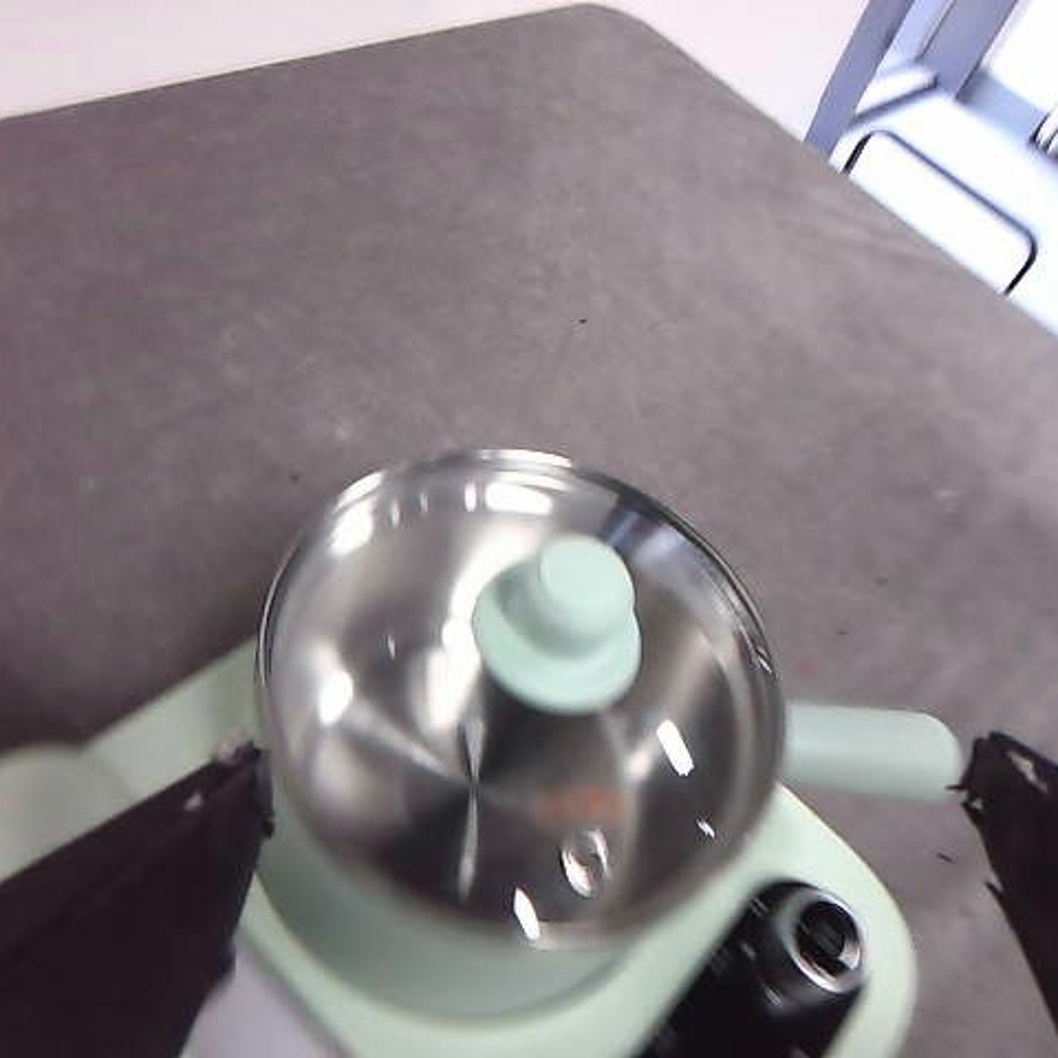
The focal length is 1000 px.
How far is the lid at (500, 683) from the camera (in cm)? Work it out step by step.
True span: about 15.4 cm
Endpoints: (277, 583), (763, 802)
Apparent span = sqrt((763 - 277)^2 + (802 - 583)^2) = 533 px
Depth = focal length * true span / apparent span = 1000 * 15.4 / 533 = 28.9 cm
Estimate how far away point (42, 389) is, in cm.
46.9
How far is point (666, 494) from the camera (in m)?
0.563
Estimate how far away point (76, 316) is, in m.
0.501
